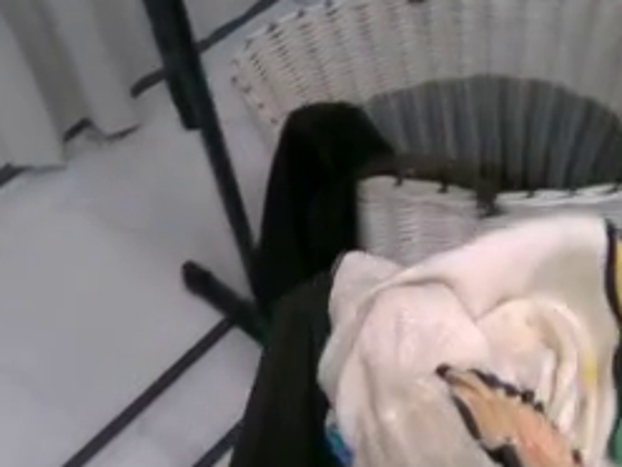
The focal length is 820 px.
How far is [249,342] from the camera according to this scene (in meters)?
1.194

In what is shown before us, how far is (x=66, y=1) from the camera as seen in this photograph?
131.0 centimetres

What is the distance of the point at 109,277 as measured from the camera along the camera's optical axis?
4.342 ft

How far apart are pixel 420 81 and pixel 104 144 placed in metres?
0.718

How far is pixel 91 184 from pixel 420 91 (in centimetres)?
68.1

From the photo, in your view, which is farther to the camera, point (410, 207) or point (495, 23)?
point (495, 23)

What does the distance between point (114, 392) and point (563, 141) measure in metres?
0.707

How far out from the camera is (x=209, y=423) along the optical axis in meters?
1.122

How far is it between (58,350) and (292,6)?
86.6 cm

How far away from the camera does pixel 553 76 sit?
989 millimetres

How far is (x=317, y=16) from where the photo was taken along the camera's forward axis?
37.65 inches

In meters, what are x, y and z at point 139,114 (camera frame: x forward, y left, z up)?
(1.534, 0.321, 0.218)

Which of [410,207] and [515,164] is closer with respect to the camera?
[410,207]

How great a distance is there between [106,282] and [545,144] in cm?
70.5

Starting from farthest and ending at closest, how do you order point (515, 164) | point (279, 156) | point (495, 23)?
point (515, 164) → point (495, 23) → point (279, 156)

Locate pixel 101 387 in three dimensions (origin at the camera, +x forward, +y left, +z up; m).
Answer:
(1.185, 0.312, -0.231)

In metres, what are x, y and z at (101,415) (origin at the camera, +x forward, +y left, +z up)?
(1.152, 0.305, -0.265)

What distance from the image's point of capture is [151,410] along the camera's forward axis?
3.757 ft

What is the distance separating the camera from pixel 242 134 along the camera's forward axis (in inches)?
59.09

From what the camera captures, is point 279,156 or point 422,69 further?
point 422,69

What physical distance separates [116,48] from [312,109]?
32.16 inches

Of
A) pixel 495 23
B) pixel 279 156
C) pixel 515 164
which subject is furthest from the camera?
pixel 515 164

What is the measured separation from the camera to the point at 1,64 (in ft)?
4.388
